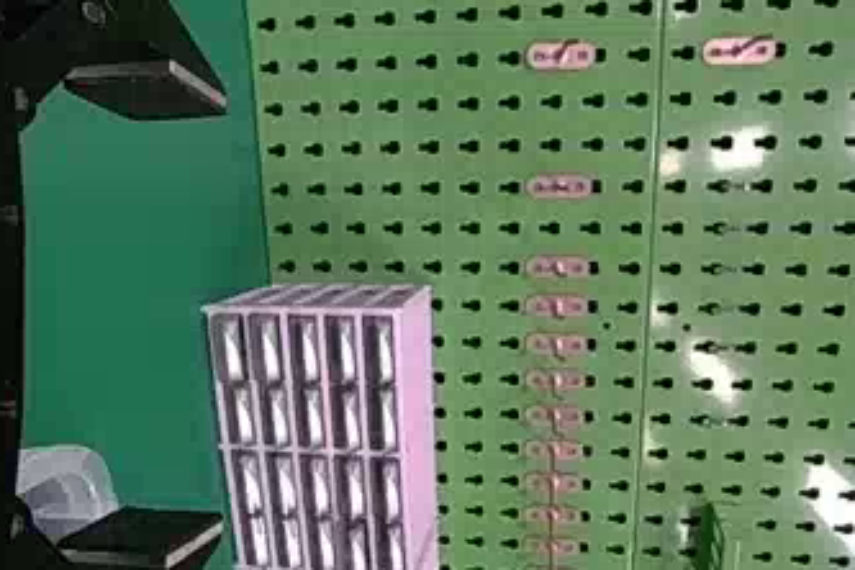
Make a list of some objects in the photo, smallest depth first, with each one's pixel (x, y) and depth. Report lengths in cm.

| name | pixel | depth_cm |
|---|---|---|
| clear plastic container | [65, 489] | 29.1 |
| pink pegboard hook | [733, 50] | 62.2 |
| pink pegboard hook | [563, 55] | 64.1 |
| pink pegboard hook | [548, 186] | 67.8 |
| pink pegboard hook | [537, 265] | 70.2 |
| pink pegboard hook | [545, 306] | 71.3 |
| pink pegboard hook | [545, 345] | 72.4 |
| pink pegboard hook | [545, 381] | 73.5 |
| pink pegboard hook | [563, 419] | 74.5 |
| pink pegboard hook | [563, 450] | 75.4 |
| pink pegboard hook | [545, 483] | 76.8 |
| pink pegboard hook | [553, 514] | 77.5 |
| pink pegboard hook | [537, 545] | 79.0 |

